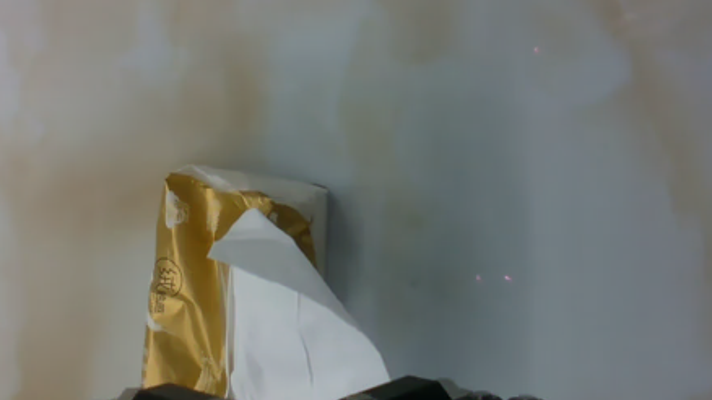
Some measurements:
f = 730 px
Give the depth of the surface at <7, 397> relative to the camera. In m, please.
0.404

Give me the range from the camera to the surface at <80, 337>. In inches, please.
16.0

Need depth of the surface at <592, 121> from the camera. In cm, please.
43.4

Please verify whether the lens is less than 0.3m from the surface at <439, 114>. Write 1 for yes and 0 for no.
0

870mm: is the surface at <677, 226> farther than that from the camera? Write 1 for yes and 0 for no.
0

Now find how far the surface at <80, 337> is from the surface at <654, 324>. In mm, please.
327

